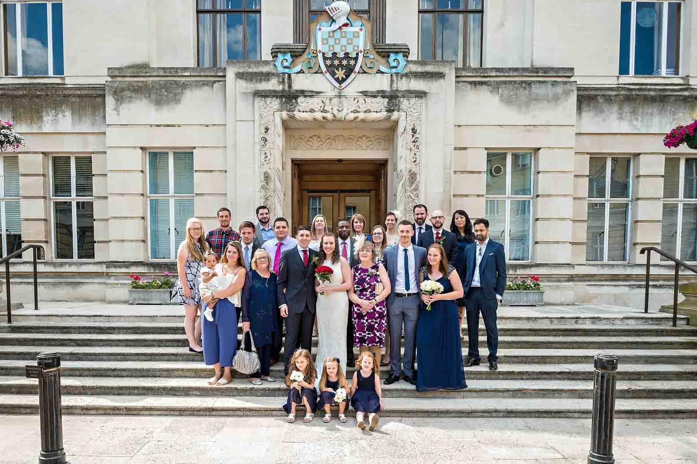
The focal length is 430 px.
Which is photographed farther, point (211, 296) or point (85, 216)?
point (85, 216)

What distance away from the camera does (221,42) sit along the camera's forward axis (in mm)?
11098

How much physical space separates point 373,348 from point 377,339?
0.14 metres

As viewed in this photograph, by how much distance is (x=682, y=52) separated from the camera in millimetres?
10638

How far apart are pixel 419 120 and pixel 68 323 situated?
25.3 ft

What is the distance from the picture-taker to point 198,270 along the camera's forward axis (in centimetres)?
630

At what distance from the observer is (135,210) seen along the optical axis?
9998 millimetres

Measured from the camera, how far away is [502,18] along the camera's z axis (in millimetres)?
10817

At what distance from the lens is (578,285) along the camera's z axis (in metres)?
10.2

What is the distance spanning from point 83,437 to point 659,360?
800 cm

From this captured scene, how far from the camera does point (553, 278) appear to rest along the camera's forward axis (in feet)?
32.7

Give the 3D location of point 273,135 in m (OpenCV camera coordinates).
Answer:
(-1.63, -2.10, 9.24)

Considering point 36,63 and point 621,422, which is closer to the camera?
point 621,422

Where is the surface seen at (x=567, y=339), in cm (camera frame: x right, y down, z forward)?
(362, 177, 710)

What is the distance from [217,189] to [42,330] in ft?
14.1

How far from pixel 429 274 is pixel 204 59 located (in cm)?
892

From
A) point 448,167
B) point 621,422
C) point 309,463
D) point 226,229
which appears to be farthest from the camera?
point 448,167

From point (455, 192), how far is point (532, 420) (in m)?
5.66

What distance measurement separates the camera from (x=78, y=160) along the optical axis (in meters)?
10.6

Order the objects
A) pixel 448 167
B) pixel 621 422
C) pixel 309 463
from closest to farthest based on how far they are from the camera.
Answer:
pixel 309 463, pixel 621 422, pixel 448 167

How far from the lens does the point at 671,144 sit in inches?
333

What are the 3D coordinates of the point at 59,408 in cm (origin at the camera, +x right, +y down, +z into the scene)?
(-284, 172, 430)

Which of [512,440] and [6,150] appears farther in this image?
[6,150]
